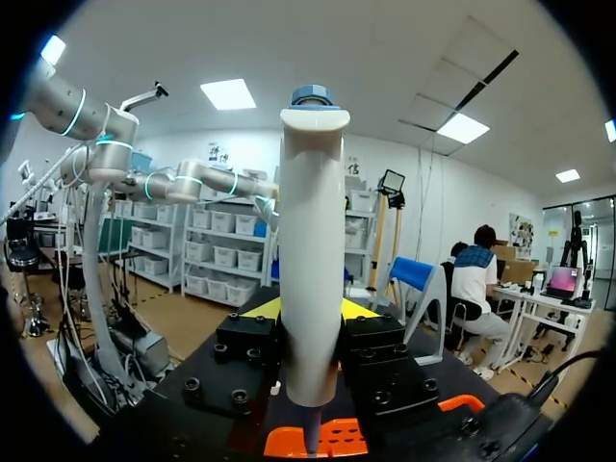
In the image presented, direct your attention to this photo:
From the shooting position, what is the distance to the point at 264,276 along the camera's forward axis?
2.23 meters

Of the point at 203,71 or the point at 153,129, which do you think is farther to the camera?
the point at 153,129

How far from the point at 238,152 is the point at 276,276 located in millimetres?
1984

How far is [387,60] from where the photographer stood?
4.176 feet

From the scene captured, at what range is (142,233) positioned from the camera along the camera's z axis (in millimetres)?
2338

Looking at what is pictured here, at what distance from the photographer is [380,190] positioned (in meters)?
2.06

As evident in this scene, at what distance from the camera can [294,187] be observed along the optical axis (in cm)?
6.8

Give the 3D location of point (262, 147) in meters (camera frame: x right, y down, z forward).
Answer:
(-0.759, -1.184, 2.864)

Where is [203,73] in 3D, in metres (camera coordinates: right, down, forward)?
(-1.215, -1.700, 1.546)

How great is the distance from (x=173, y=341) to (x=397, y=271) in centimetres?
181.2

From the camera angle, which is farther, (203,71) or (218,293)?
(218,293)

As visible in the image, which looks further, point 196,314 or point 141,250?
point 141,250

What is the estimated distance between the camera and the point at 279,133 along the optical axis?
113.00 inches

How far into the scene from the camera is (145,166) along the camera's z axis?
2.58 m

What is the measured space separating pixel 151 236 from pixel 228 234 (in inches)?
55.25

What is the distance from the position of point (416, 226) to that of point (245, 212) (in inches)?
96.42

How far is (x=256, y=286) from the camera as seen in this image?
2399mm

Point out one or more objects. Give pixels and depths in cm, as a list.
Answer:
- tall white plastic pipette (310, 260): 6.9 cm
